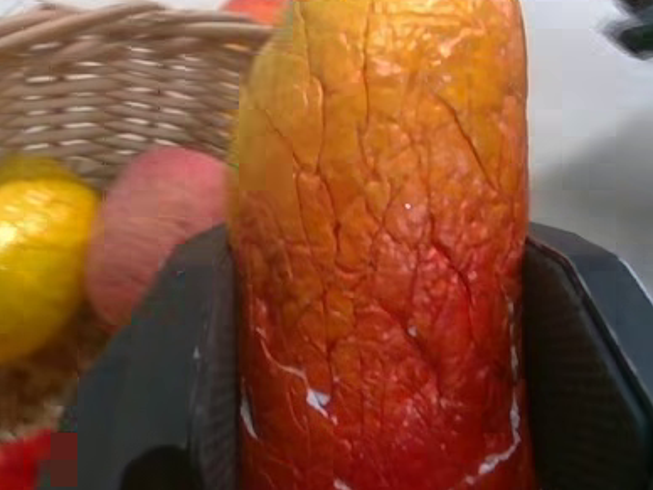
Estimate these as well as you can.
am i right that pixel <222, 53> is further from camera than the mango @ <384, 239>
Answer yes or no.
Yes
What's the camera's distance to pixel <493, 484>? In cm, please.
7.8 cm.
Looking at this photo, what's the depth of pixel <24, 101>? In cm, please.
Maybe 20.2 cm.
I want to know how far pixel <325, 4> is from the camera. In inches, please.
Roughly 3.2 in from the viewpoint.
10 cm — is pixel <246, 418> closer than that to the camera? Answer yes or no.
Yes
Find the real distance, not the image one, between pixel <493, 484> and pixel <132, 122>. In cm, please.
approx 18.2 cm
